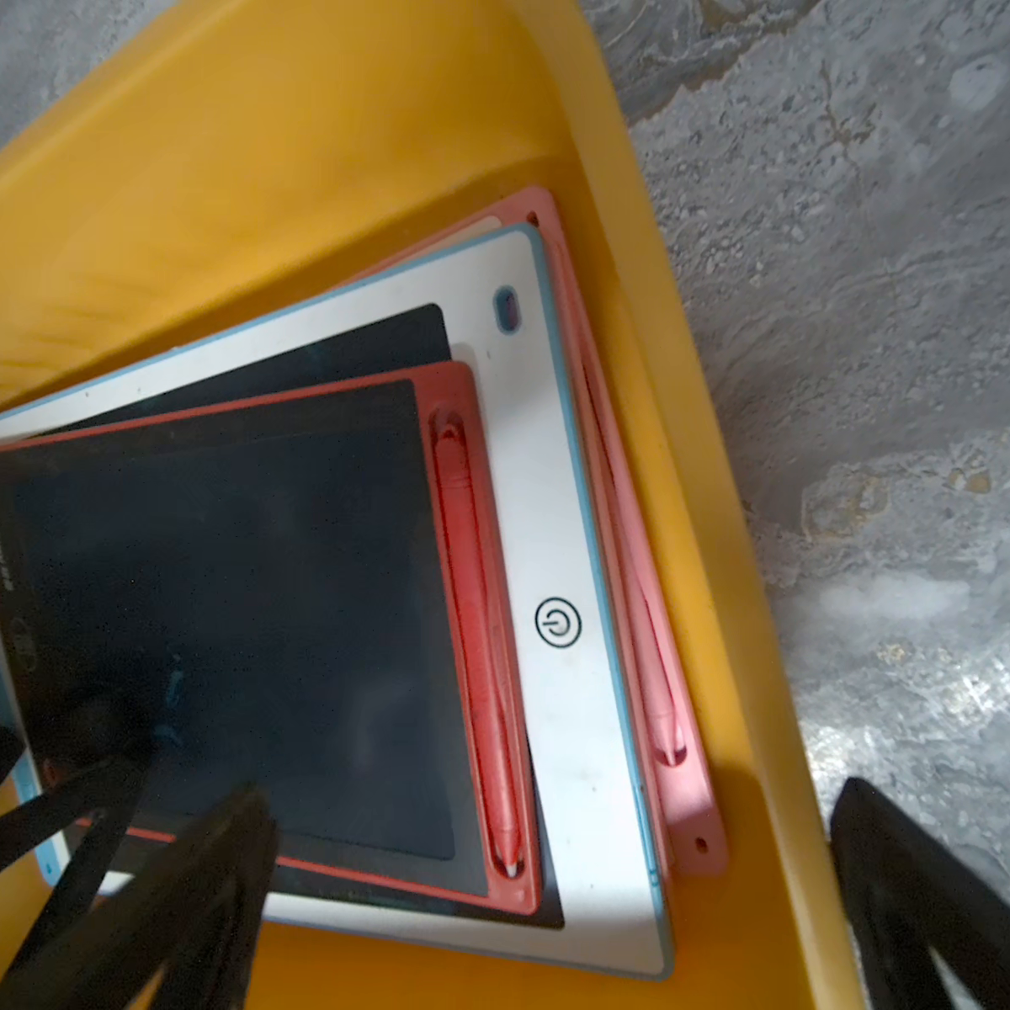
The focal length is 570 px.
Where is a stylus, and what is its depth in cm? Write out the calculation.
Pixel: (488, 720)
Opposite edges: (445, 424), (510, 876)
Span in the image = sqrt((510 - 445)^2 + (876 - 424)^2) = 457 px
True span ≈ 10.7 cm
Depth = focal length * true span / span in the image = 570 * 10.7 / 457 = 13.3 cm
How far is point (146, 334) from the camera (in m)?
0.205
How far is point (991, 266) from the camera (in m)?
0.132
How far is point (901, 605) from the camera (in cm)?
14.6
